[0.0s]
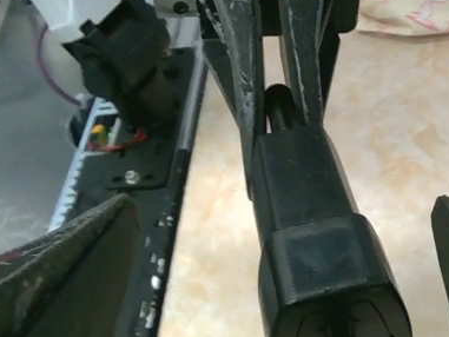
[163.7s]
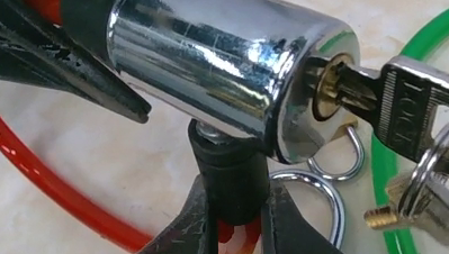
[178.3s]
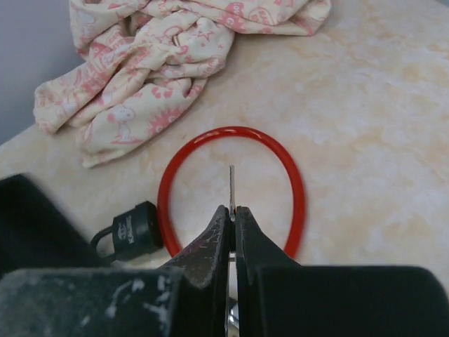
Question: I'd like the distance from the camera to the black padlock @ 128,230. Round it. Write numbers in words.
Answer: Thirteen inches

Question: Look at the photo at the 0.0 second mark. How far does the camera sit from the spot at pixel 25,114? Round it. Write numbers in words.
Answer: Twenty-six inches

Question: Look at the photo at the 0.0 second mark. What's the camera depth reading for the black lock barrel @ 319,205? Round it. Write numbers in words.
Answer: Four inches

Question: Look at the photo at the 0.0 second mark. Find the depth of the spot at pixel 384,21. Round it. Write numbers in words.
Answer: Twenty-two inches

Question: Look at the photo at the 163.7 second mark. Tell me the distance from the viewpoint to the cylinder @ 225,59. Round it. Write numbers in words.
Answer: Three inches

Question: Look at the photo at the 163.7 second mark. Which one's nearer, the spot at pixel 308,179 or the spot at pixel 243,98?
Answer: The spot at pixel 243,98

